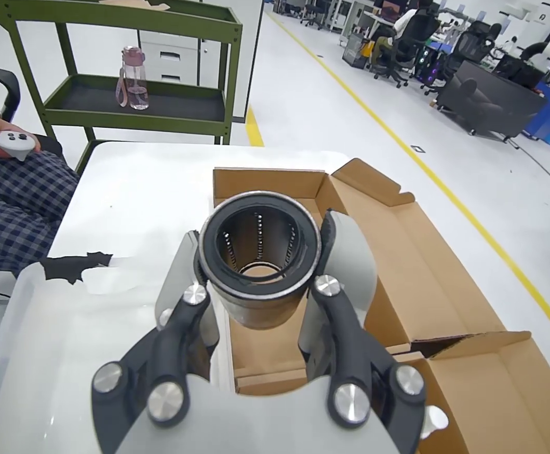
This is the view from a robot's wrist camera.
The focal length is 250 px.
1. What's the depth of the spot at pixel x=429, y=355 in this frame? Tell me briefly.
Somewhere near 27 centimetres.
2. Do you see a green cart anywhere? Write 1 for yes and 0 for no.
1
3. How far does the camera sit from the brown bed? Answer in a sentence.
I'd need a view that shows the brown bed, and this one doesn't.
4. Please compare the spot at pixel x=96, y=328 and the spot at pixel x=443, y=415 and say which is nearer to the camera. Answer in a sentence.
That's the spot at pixel x=443, y=415.
5. Where in the image do you see the controller, and how far from the camera (in cm)?
x=2, y=145, 45 centimetres
